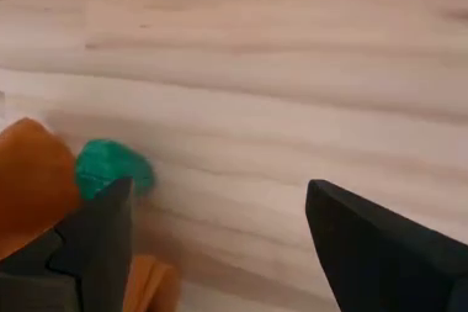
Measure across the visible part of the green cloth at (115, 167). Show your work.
Real span ≈ 5.3 cm
Opposite edges: (75, 170), (149, 165)
Span in the image = sqrt((149 - 75)^2 + (170 - 165)^2) = 74 px
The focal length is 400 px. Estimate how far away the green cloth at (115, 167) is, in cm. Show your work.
Distance = focal length * real span / span in the image = 400 * 5.3 / 74 = 28.6 cm
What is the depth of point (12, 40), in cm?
39.1
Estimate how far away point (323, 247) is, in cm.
9.8
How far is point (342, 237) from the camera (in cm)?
8.9
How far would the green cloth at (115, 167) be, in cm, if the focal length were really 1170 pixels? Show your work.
Distance = focal length * real span / span in the image = 1170 * 5.3 / 74 = 83.8 cm
